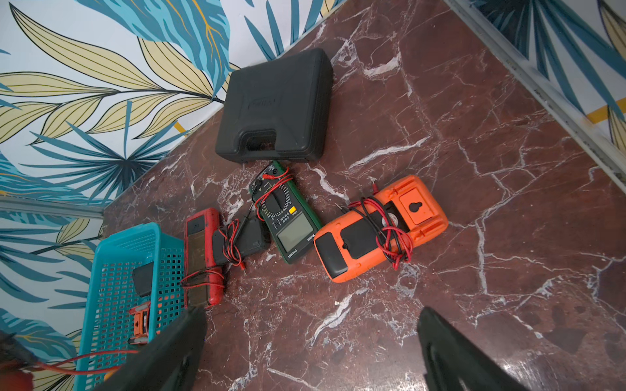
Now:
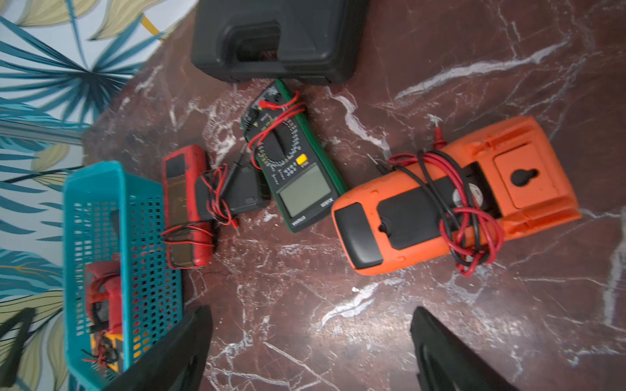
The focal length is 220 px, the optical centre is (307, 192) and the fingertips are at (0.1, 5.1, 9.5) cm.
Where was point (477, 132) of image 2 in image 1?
[390, 184]
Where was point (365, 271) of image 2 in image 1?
[338, 279]
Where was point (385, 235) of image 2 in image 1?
[347, 250]
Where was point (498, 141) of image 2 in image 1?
[399, 188]
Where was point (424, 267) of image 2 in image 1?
[379, 276]
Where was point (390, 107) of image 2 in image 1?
[346, 173]
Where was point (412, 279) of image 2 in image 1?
[373, 286]
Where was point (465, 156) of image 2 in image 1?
[385, 198]
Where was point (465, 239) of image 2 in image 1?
[392, 246]
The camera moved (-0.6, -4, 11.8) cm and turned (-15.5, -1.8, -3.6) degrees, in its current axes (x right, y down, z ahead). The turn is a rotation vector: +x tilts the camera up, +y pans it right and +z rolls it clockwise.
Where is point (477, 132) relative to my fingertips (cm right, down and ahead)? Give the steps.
Match in image 1: (390, 184)
Lens distortion: small
With the camera's turn undone = (390, 184) rotated by (15.5, 1.8, 3.6) degrees = (404, 128)
Shift in x = 404 - 477 = -73 px
Pixels from centre = 404 - 307 = 97 px
Depth = (focal length * move right - pixels from centre * move ahead) / shift = (220 * (-0.6) - 97 * 11.8) / (-73) = (-132 - 1144.6) / (-73) = -1276.6 / (-73) = 17.5 cm
Right of the camera ≈ 13.6 cm
Down from the camera ≈ -4.4 cm
From the fingertips = (right, down, depth) - fingertips = (13.6, -4.4, 17.5) - (0.1, 5.1, 9.5) = (13.5, -9.5, 8.0) cm
Between the fingers? no
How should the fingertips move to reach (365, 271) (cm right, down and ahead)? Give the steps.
Match in image 1: (338, 279)
Lens distortion: small, but non-square pixels can throw off triangulation
Estimated depth ≈ 20.8 cm
Right of the camera ≈ 5.5 cm
Down from the camera ≈ 7.0 cm
From the fingertips = (right, down, depth) - fingertips = (5.5, 7.0, 20.8) - (0.1, 5.1, 9.5) = (5.4, 1.9, 11.3) cm
Between the fingers? no
